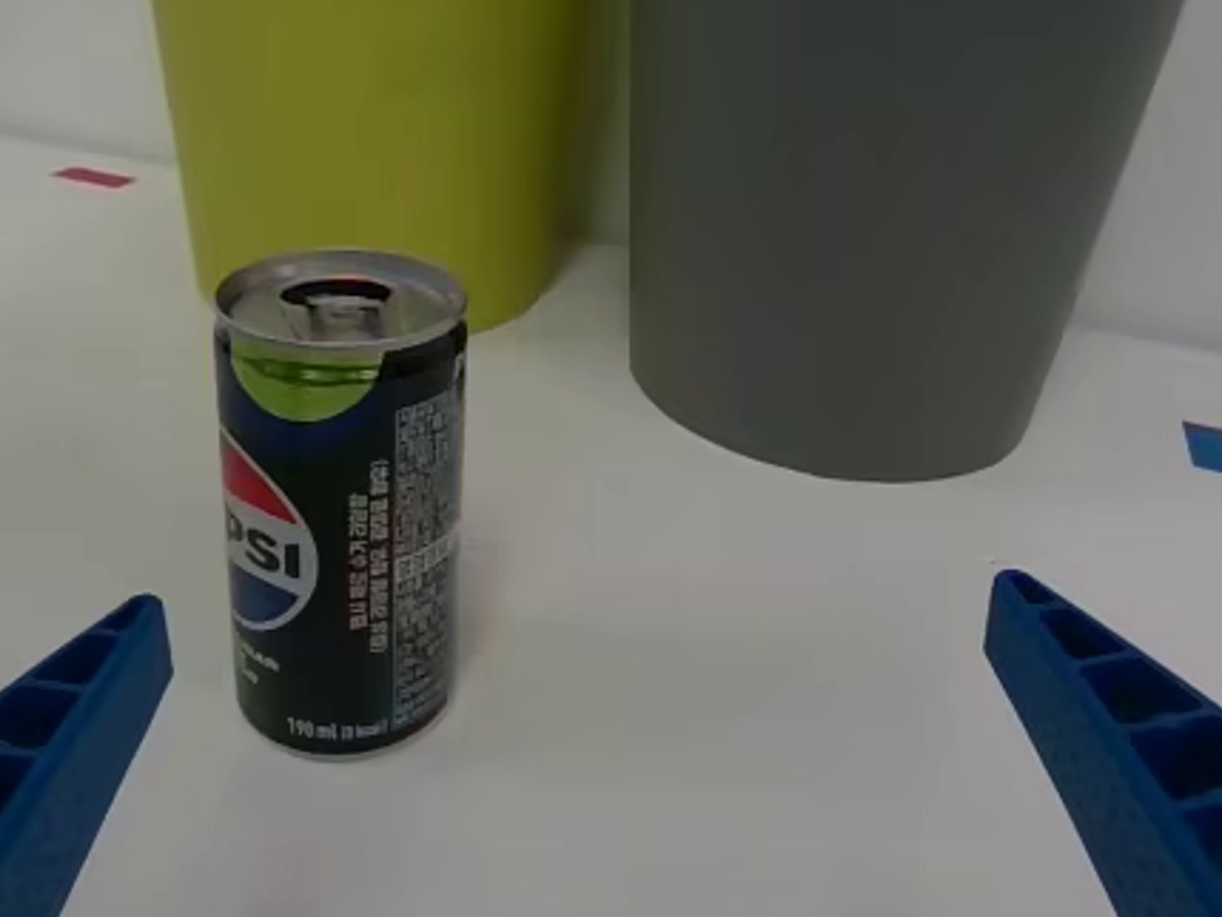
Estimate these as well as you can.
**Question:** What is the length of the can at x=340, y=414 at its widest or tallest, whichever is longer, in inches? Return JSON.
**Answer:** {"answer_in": 4.5}

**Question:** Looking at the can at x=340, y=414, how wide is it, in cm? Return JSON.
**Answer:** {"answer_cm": 4.8}

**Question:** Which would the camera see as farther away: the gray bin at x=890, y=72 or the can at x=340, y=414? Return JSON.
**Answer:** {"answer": "gray bin"}

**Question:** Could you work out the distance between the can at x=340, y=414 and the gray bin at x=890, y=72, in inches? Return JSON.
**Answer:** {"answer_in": 7.5}

